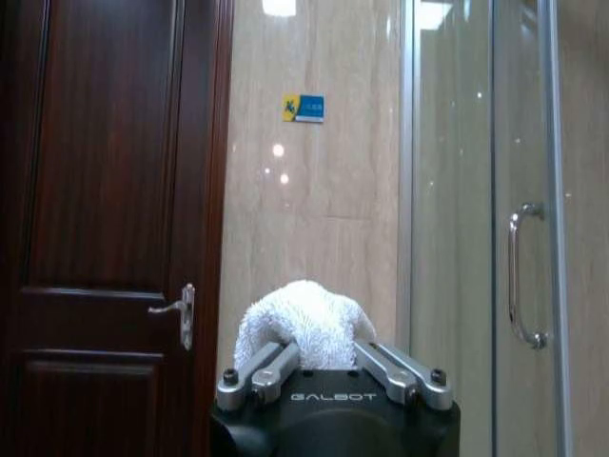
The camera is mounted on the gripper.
- how much deeper in the frame is pixel column 223, row 326 than pixel column 267, row 380
A rough figure will do.
- About 71 cm.
- please estimate depth for pixel column 408, row 272
A rough figure will do.
- About 83 cm.
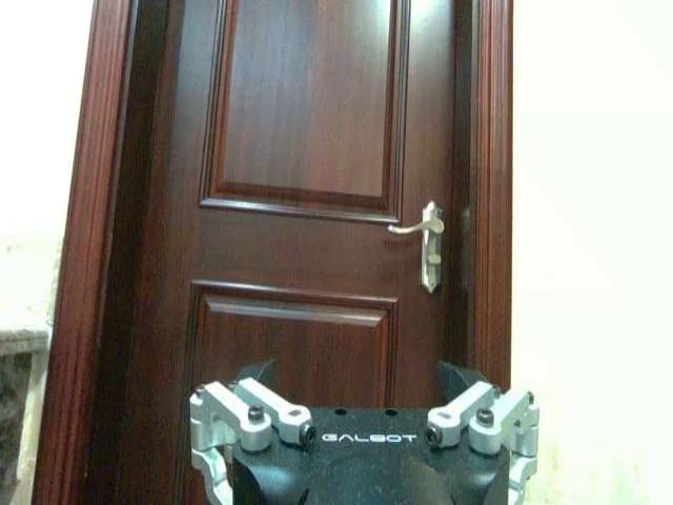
- please estimate depth for pixel column 304, row 126
A rough figure will do.
- About 75 cm.
